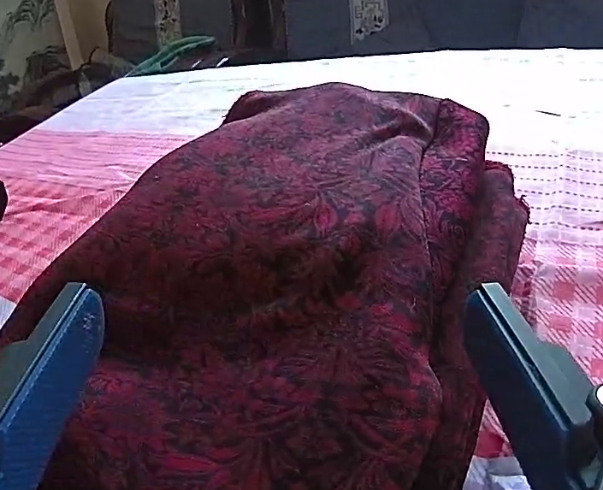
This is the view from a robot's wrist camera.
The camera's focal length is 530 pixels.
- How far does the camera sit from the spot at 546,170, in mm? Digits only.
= 345
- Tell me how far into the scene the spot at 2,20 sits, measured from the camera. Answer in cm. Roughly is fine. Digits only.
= 168
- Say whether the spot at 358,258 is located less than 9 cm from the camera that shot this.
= Nope
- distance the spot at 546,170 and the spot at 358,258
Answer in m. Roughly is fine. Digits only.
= 0.24
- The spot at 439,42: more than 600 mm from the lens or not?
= Yep
